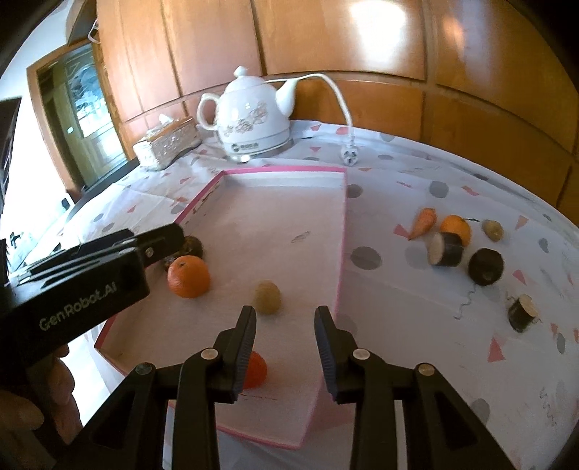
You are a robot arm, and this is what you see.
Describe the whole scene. A black gripper reaches over a pink-rimmed white tray on a table with a patterned white covering. Several small, round, fruit-like items lie in the tray and on the table to its right. A white kettle decorated with flowers stands behind the tray, in front of wooden panels.
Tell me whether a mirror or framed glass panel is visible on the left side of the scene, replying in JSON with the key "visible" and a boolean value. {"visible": true}
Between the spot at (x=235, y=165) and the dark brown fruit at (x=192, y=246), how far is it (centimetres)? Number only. 25.2
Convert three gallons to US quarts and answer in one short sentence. Three US gallons equal 12 US quarts.
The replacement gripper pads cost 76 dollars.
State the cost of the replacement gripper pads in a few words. 76 dollars
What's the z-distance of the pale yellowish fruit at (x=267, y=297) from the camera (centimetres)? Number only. 16.5
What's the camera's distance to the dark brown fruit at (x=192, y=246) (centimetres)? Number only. 21.9
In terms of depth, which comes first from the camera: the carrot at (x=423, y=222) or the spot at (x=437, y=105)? carrot at (x=423, y=222)
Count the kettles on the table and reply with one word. One
